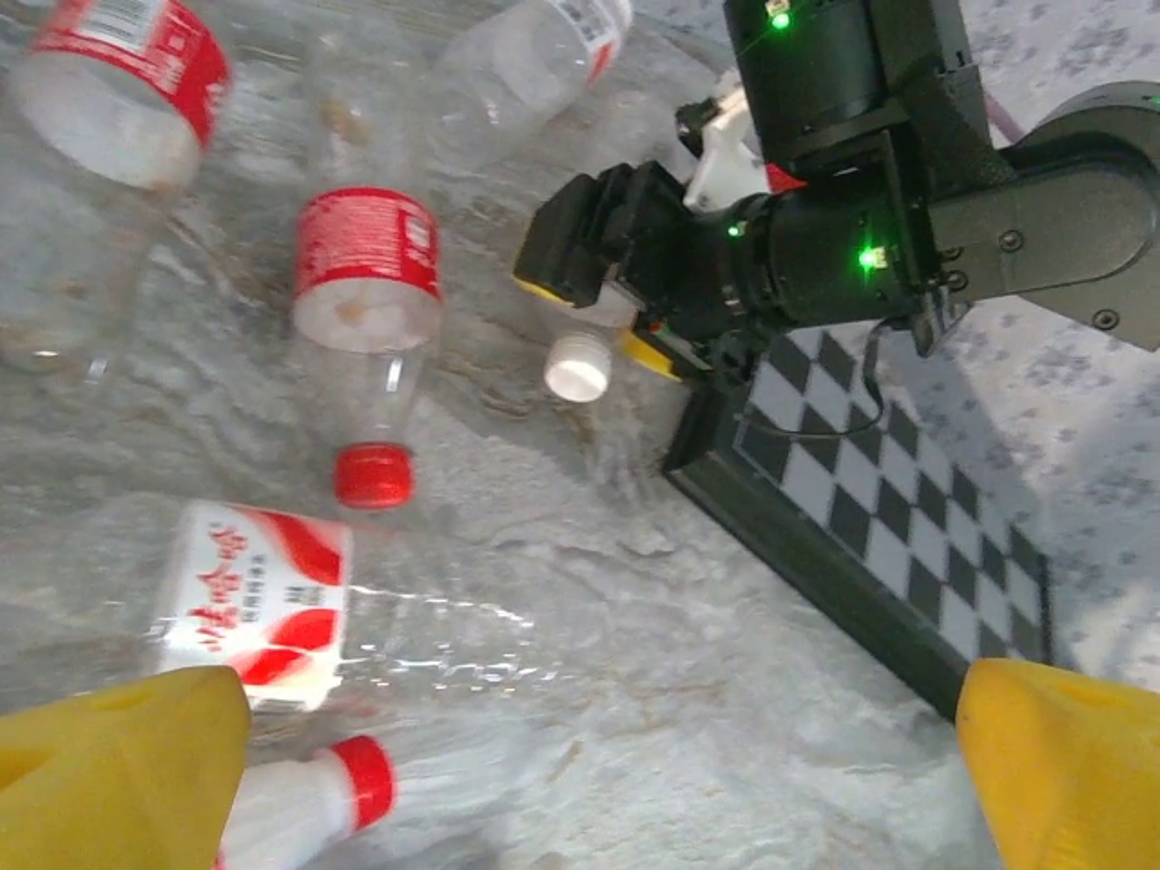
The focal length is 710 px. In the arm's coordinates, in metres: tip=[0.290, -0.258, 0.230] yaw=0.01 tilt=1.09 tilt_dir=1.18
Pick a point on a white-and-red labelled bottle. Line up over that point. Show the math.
White-and-red labelled bottle: pixel (256, 600)
Going straight down, the gripper lands at: (258, 774)
Offset right in the picture ≈ -0.019 m
Offset up in the picture ≈ 0.045 m
Picture right, in the arm's axes = (cos(yaw), sin(yaw)) = (cos(0.01), sin(0.01)) = (1.000, 0.010)
Picture up, in the arm's axes = (-sin(yaw), cos(yaw)) = (-0.010, 1.000)
Move = offset right × picture right + offset up × picture up = -0.019 × (1.000, 0.010) + 0.045 × (-0.010, 1.000) = (-0.019, 0.045) m
New position = tip + move = (0.290, -0.258) + (-0.019, 0.045) = (0.271, -0.213) m
Length of the move = √((-0.019)² + 0.045²) = 0.049 m
Lined up to begin with (within 0.02 m)? 0.049 ≥ 0.02, so no
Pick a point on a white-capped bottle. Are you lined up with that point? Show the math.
White-capped bottle: pixel (577, 368)
Going straight down, the gripper lands at: (258, 774)
Offset right in the picture ≈ 0.104 m
Offset up in the picture ≈ 0.185 m
Picture right, in the arm's axes = (cos(yaw), sin(yaw)) = (cos(0.01), sin(0.01)) = (1.000, 0.010)
Picture up, in the arm's axes = (-sin(yaw), cos(yaw)) = (-0.010, 1.000)
Move = offset right × picture right + offset up × picture up = 0.104 × (1.000, 0.010) + 0.185 × (-0.010, 1.000) = (0.102, 0.186) m
New position = tip + move = (0.290, -0.258) + (0.102, 0.186) = (0.392, -0.072) m
Length of the move = √(0.102² + 0.186²) = 0.212 m
Lined up (within 0.02 m)? 0.212 ≥ 0.02, so no
